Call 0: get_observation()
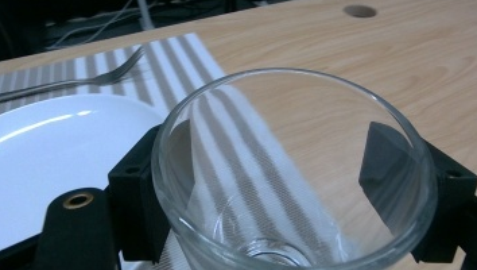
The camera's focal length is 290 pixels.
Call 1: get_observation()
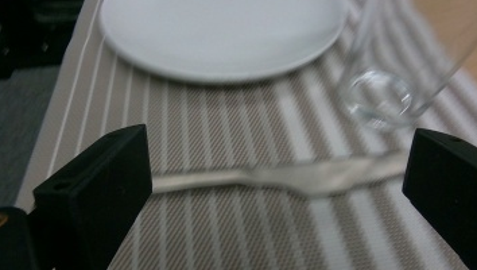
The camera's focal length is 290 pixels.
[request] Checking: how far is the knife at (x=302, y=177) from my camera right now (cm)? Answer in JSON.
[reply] {"answer_cm": 16.2}
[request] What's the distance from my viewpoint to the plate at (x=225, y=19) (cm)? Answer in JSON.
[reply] {"answer_cm": 25.9}
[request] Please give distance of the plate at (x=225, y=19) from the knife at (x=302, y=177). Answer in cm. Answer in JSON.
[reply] {"answer_cm": 16.6}
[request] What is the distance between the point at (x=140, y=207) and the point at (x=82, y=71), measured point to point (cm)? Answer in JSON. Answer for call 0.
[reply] {"answer_cm": 33.2}
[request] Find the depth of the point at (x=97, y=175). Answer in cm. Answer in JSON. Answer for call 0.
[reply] {"answer_cm": 23.0}
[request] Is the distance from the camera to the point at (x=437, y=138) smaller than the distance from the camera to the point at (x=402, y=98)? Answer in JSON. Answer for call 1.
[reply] {"answer": true}
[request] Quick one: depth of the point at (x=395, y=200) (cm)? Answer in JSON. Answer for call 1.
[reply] {"answer_cm": 15.7}
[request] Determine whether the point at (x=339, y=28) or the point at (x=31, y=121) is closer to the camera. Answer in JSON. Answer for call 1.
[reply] {"answer": "point at (x=339, y=28)"}
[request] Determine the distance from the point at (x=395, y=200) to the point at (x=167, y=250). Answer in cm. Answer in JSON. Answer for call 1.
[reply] {"answer_cm": 12.3}
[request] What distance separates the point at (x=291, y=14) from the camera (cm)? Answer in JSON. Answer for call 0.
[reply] {"answer_cm": 42.8}
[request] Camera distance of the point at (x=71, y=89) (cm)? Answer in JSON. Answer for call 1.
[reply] {"answer_cm": 21.1}
